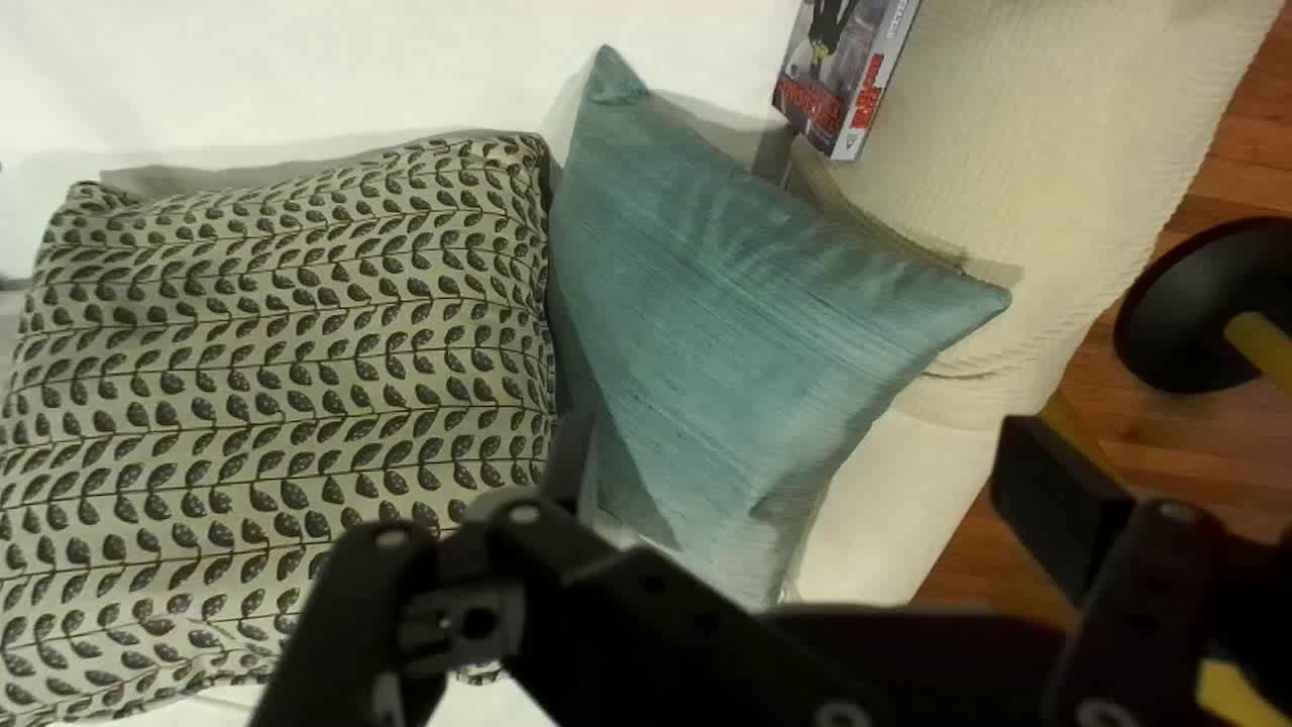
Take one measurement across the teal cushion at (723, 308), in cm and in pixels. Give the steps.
True size ≈ 31.5 cm
Edges: (602, 506), (792, 197)
Size in pixels = √((792 − 602)² + (506 − 197)²) = 363 px
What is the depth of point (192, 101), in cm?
64.7
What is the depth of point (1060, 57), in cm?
47.0
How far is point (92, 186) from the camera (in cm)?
66.5
